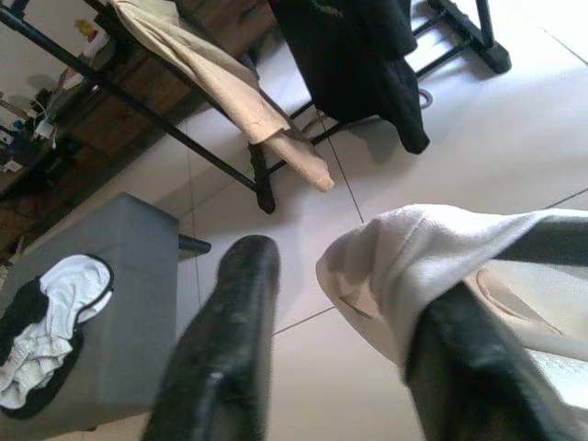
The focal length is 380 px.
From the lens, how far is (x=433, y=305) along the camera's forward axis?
67 millimetres

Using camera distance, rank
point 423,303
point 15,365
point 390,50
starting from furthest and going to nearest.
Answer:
point 15,365 → point 390,50 → point 423,303

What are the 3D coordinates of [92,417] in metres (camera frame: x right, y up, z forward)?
(-0.432, -0.418, 0.761)

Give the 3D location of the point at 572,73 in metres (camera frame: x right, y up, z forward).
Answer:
(0.583, 0.307, 0.770)

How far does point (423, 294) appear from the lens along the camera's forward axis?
6.9cm

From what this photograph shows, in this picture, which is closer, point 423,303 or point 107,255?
point 423,303

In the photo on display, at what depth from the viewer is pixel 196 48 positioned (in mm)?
571

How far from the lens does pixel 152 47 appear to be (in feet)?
1.870

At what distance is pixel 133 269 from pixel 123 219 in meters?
0.127

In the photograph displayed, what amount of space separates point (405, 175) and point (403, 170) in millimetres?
14

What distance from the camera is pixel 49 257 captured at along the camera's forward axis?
3.098 feet

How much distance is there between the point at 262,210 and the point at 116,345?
0.506m

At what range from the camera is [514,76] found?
2.724ft

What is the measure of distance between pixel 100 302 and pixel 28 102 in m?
1.147

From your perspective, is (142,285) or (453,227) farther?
(142,285)

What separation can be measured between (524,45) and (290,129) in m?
0.602

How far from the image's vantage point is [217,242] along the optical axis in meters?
1.112

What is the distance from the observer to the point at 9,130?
4.645 feet

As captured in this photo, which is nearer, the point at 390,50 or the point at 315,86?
the point at 390,50

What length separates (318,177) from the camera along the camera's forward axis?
0.793m

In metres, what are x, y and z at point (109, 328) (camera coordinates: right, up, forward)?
(-0.387, -0.226, 0.749)

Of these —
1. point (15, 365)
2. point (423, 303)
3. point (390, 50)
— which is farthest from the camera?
point (15, 365)

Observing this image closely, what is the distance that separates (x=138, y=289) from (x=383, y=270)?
85.1 cm
